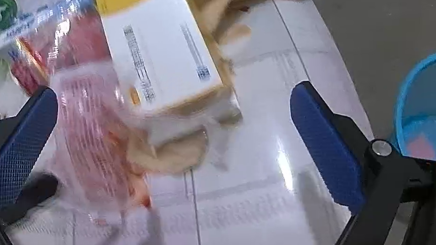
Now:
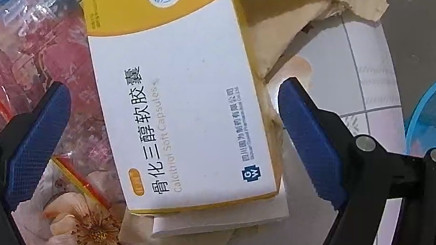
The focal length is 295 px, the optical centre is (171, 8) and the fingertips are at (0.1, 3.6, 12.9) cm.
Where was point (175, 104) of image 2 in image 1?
[152, 40]
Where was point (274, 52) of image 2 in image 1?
[215, 17]
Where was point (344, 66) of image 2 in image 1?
[276, 26]
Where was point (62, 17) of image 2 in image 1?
[85, 14]
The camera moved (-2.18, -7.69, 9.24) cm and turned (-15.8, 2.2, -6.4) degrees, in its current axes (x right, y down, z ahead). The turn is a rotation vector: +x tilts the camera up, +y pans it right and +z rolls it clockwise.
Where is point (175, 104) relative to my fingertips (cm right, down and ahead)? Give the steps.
Same point in image 1: (152, 40)
Lens distortion: small
With the camera's turn undone = (152, 40) rotated by (15.8, -2.2, 6.4) degrees = (141, -45)
Disparity in y = -45 − 104 = -149 px
Pixels from centre = -45 − 8 = -53 px
Depth = (focal length × move down − pixels from centre × move ahead) / disparity = (295 × (-7.69) − (-53) × 9.24) / (-149) = (-2268.55 − (-489.72)) / (-149) = -1778.83 / (-149) = 11.9 cm
Right of the camera = (x − centre x) × depth / focal length = (175 − 171) × 11.9 / 295 = 0.2 cm
Down from the camera = (y − centre y) × depth / focal length = (104 − 8) × 11.9 / 295 = 3.9 cm
From the fingertips = (right, down, depth) − fingertips = (0.2, 3.9, 11.9) − (0.1, 3.6, 12.9) = (0.1, 0.3, -1.0) cm
Between the fingers? yes
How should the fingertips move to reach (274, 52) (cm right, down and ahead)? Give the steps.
Same point in image 1: (215, 17)
Lens distortion: small
With the camera's turn undone = (215, 17) rotated by (15.8, -2.2, 6.4) degrees = (208, -61)
Disparity in y = -61 − 52 = -113 px
Pixels from centre = -61 − 8 = -69 px
Depth = (focal length × move down − pixels from centre × move ahead) / disparity = (295 × (-7.69) − (-69) × 9.24) / (-113) = (-2268.55 − (-637.56)) / (-113) = -1630.99 / (-113) = 14.4 cm
Right of the camera ≈ 5.3 cm
Down from the camera ≈ 2.3 cm
From the fingertips = (right, down, depth) − fingertips = (5.3, 2.3, 14.4) − (0.1, 3.6, 12.9) = (5.2, -1.3, 1.5) cm
Between the fingers? no
